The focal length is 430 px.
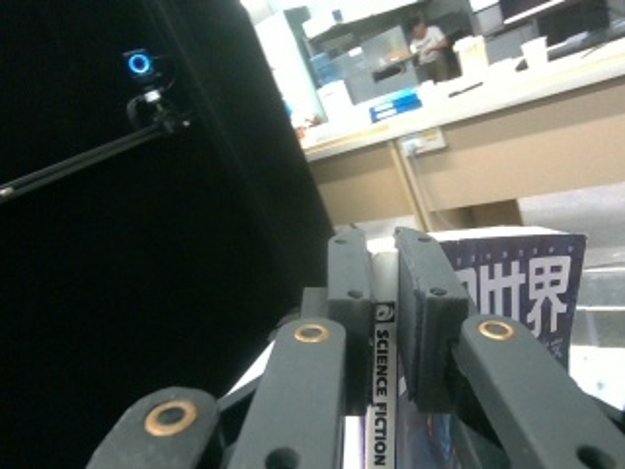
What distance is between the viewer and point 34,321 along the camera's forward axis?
3.796 ft

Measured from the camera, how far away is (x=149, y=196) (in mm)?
1424

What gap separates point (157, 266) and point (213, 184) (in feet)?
1.218

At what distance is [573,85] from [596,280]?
1141mm

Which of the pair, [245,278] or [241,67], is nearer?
[241,67]

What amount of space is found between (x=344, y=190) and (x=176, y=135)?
0.757 meters

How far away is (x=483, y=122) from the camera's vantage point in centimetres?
142.9

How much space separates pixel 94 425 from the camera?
49.14 inches

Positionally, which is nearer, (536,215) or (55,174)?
(55,174)

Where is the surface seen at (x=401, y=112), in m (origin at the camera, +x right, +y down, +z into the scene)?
(0.356, -0.486, 1.670)

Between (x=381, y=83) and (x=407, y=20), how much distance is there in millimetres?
724

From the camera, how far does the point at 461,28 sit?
438.4cm

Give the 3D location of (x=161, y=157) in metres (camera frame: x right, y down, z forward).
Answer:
(-0.505, -0.259, 1.458)

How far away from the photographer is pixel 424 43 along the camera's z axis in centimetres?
462.9

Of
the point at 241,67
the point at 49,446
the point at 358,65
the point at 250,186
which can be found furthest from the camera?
the point at 358,65

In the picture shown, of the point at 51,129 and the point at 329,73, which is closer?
the point at 51,129

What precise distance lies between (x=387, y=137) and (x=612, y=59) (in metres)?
0.756

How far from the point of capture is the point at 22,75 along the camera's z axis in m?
1.180

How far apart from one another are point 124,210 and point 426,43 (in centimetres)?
426.3

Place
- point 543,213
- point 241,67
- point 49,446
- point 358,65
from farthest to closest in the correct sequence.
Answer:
point 358,65, point 543,213, point 241,67, point 49,446

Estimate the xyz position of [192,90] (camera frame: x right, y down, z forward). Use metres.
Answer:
(-0.408, -0.492, 1.480)

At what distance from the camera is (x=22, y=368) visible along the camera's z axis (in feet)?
3.706

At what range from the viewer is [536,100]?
4.283ft
